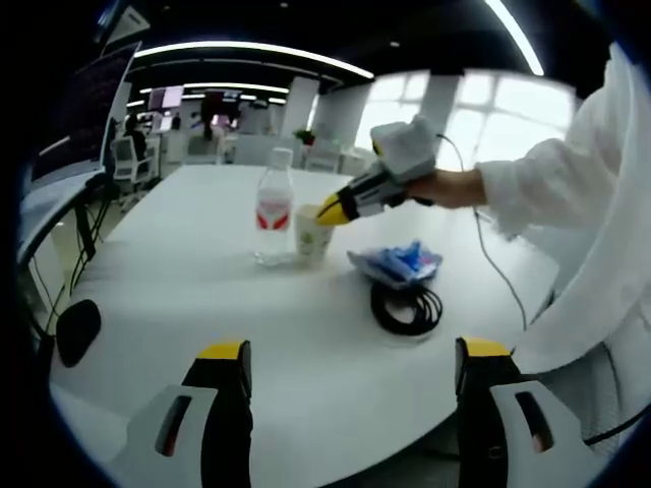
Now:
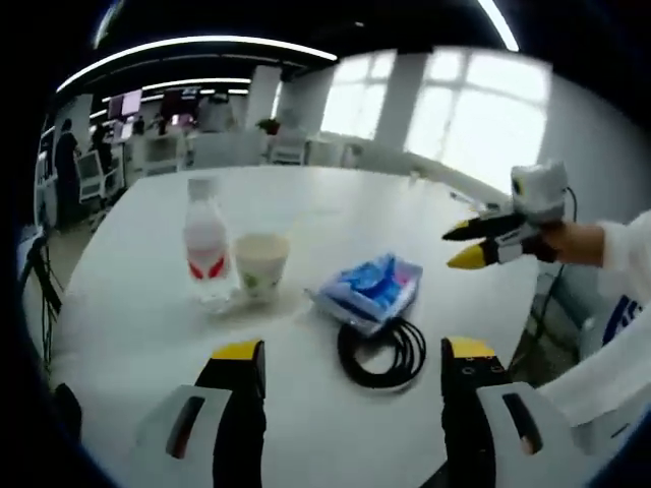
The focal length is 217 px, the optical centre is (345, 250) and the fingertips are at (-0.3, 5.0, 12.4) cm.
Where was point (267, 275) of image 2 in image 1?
[321, 234]
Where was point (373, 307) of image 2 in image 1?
[402, 268]
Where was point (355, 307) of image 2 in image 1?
[387, 268]
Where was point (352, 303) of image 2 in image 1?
[385, 265]
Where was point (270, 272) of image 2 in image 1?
[323, 233]
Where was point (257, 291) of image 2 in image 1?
[310, 248]
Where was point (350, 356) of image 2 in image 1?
[381, 307]
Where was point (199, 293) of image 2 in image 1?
[254, 248]
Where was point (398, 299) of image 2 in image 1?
[421, 271]
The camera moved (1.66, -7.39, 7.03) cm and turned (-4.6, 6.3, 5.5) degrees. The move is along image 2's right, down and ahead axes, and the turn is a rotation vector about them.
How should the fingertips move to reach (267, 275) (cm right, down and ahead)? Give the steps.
Same point in image 1: (321, 234)
Lens distortion: small
With the camera's turn undone = (321, 234) rotated by (4.6, -6.3, -5.5) degrees = (294, 219)
Shift in y = 219 − 275 = -56 px
Pixels from centre = 219 − 250 = -31 px
Depth = (focal length × move down − pixels from centre × move ahead) / shift = (217 × (-7.39) − (-31) × 7.03) / (-56) = (-1603.63 − (-217.93)) / (-56) = -1385.7 / (-56) = 24.7 cm
Right of the camera ≈ -9.5 cm
Down from the camera ≈ 3.0 cm
From the fingertips = (right, down, depth) − fingertips = (-9.5, 3.0, 24.7) − (-0.3, 5.0, 12.4) = (-9.2, -2.0, 12.3) cm
Would closing now pinch that exact spot? no
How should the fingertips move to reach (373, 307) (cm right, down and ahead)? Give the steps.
Same point in image 1: (402, 268)
Lens distortion: small
With the camera's turn undone = (402, 268) rotated by (4.6, -6.3, -5.5) degrees = (378, 246)
Shift in y = 246 − 307 = -61 px
Pixels from centre = 246 − 250 = -4 px
Depth = (focal length × move down − pixels from centre × move ahead) / shift = (217 × (-7.39) − (-4) × 7.03) / (-61) = (-1603.63 − (-28.12)) / (-61) = -1575.51 / (-61) = 25.8 cm
Right of the camera ≈ 3.4 cm
Down from the camera ≈ 7.0 cm
From the fingertips = (right, down, depth) − fingertips = (3.4, 7.0, 25.8) − (-0.3, 5.0, 12.4) = (3.7, 2.0, 13.4) cm
Would closing now pinch that exact spot? no
